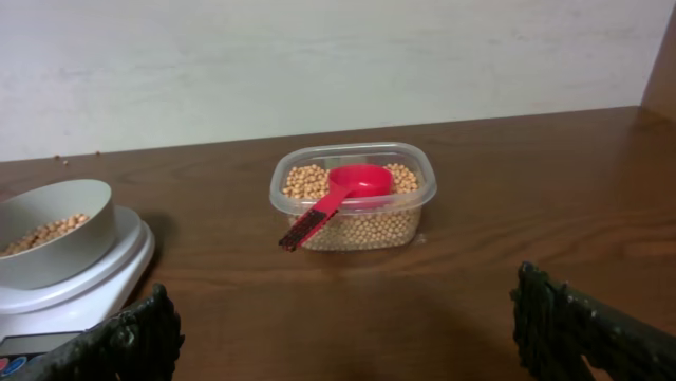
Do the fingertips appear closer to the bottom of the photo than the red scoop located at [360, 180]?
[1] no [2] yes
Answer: 2
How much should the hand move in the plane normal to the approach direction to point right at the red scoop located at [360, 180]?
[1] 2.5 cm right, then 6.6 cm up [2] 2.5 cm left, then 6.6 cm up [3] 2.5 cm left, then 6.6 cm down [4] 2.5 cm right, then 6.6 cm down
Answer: 4
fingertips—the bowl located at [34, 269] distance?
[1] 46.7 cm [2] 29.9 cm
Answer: 2
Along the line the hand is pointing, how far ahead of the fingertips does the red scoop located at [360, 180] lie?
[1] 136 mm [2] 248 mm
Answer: 2
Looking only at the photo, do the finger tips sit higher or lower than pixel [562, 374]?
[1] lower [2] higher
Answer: 2
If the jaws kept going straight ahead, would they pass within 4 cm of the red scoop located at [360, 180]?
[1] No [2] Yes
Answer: 1
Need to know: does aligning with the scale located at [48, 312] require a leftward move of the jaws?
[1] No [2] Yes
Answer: 2
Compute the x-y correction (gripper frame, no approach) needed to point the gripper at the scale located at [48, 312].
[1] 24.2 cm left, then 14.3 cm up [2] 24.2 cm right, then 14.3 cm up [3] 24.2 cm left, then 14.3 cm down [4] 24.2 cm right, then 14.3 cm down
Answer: 3
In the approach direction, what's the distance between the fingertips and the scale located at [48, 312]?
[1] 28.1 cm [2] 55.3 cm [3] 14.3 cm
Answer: 3
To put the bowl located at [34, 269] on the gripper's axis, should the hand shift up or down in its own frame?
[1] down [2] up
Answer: 1
